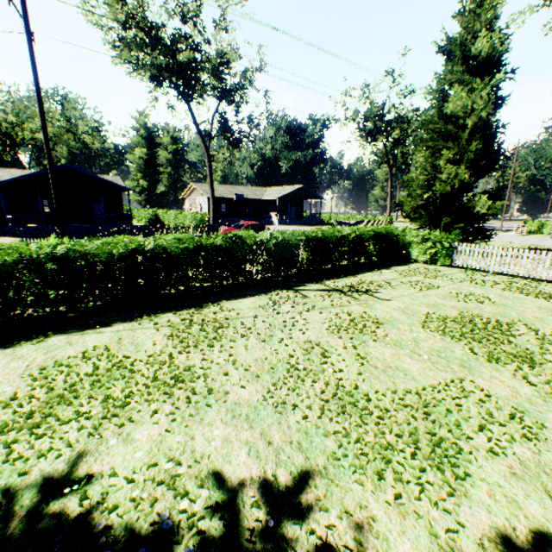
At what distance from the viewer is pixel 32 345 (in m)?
6.19

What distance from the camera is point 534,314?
8508 millimetres

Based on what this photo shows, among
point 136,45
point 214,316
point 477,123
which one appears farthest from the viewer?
point 136,45

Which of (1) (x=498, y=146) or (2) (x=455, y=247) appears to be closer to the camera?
(2) (x=455, y=247)

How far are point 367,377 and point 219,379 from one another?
9.10 feet

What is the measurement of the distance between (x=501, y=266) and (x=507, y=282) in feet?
4.68

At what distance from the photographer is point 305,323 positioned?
756 cm

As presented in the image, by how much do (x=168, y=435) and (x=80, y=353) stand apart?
3431 millimetres

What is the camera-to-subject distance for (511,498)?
306cm

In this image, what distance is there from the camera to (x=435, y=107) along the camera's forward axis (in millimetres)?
18734

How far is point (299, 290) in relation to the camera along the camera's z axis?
10609 mm

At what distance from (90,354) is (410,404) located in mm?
6248

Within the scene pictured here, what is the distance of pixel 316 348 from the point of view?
627cm

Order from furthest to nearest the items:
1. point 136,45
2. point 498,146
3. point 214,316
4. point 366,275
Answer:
point 136,45 → point 498,146 → point 366,275 → point 214,316

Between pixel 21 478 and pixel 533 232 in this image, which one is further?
pixel 533 232

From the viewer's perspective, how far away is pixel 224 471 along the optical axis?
332cm

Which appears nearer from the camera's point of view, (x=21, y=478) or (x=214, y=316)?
(x=21, y=478)

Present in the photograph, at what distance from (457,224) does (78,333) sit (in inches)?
837

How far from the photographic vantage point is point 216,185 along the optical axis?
159 ft

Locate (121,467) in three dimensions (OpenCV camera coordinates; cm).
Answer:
(-188, 232, 334)

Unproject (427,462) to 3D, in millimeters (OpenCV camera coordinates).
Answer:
(1906, 2351, 3475)

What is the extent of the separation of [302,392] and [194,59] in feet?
92.4

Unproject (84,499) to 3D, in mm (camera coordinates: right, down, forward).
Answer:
(-2054, 2406, 2967)
